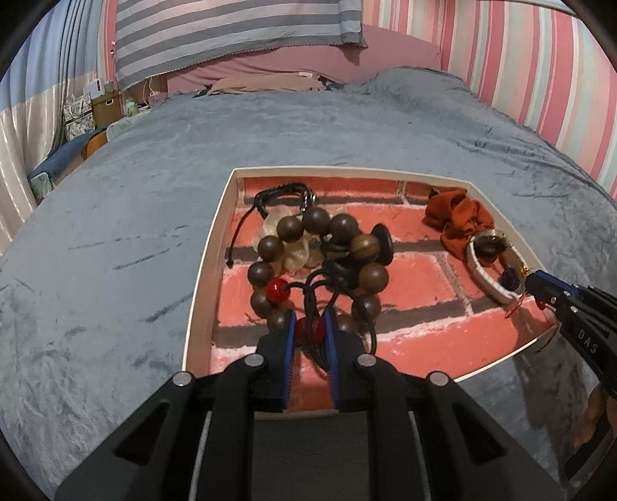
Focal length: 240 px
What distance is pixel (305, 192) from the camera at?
25.1 centimeters.
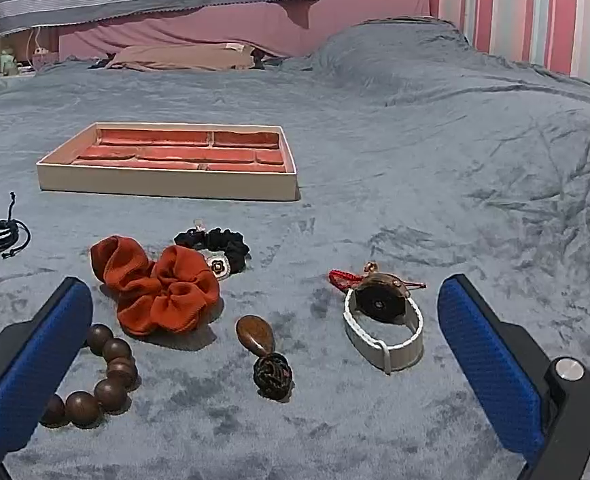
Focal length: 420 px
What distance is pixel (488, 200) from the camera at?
48.5 centimeters.
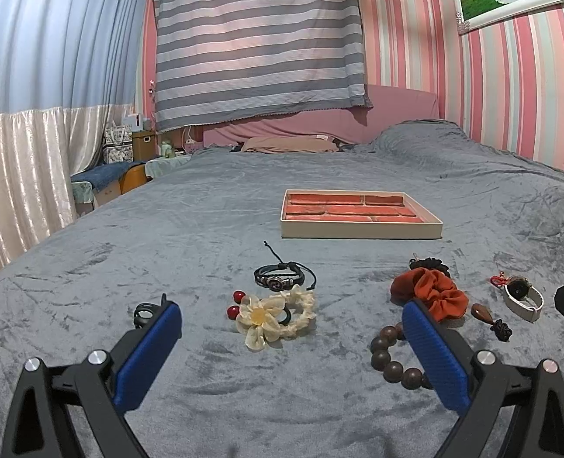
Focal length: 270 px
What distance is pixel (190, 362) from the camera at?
23.3 centimeters.
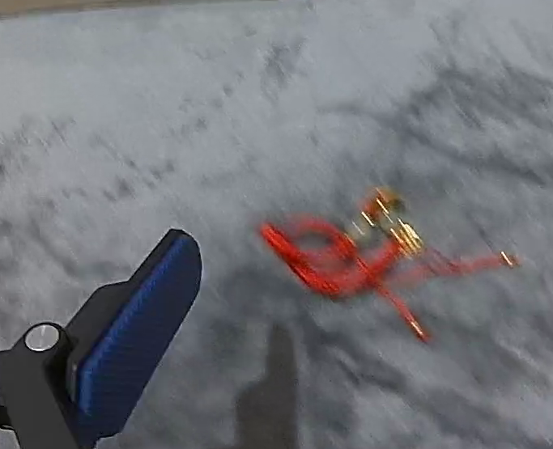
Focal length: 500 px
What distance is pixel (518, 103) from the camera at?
19.4 centimeters.
